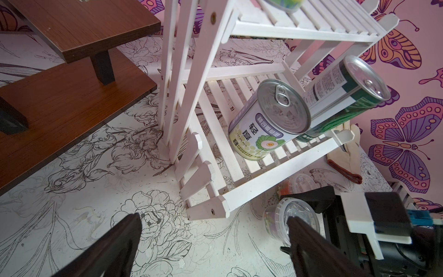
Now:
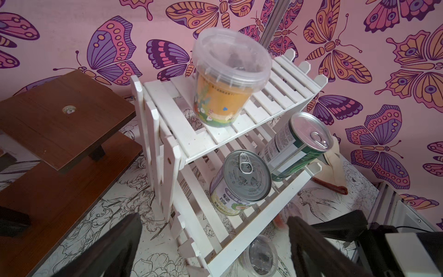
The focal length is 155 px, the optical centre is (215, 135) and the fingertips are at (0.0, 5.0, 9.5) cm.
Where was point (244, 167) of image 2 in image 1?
[281, 98]
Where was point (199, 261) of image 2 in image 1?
[210, 192]
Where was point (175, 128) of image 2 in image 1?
out of view
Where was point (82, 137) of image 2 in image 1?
[93, 29]
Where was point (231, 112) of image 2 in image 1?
out of view
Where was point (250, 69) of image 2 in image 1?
out of view
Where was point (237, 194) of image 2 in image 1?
[272, 120]
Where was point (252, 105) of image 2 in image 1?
[312, 8]
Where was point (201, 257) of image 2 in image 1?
[214, 186]
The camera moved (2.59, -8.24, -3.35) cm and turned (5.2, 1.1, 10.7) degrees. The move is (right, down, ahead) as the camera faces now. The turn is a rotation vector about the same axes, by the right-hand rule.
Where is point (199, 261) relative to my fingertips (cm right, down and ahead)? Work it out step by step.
Match in image 1: (210, 192)
Lens distortion: small, but non-square pixels can throw off triangulation
Depth by eye ≈ 21.3 cm
Right of the camera ≈ -2.1 cm
Down from the camera ≈ 16.2 cm
From the fingertips = (right, down, depth) - fingertips = (-2.1, 16.2, 21.3) - (0.0, 5.0, 9.5) = (-2.1, 11.2, 11.8) cm
Between the fingers? no
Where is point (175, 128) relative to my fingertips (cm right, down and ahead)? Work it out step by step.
Match in image 1: out of view, so can't triangulate
Depth by eye ≈ 15.0 cm
Right of the camera = (x - centre x) · depth / focal length = (175 - 215) · 15.0 / 155 = -3.9 cm
Down from the camera = (y - centre y) · depth / focal length = (128 - 135) · 15.0 / 155 = -0.7 cm
From the fingertips = (right, down, depth) - fingertips = (-3.9, -0.7, 15.0) - (0.0, 5.0, 9.5) = (-3.9, -5.7, 5.5) cm
Between the fingers? no
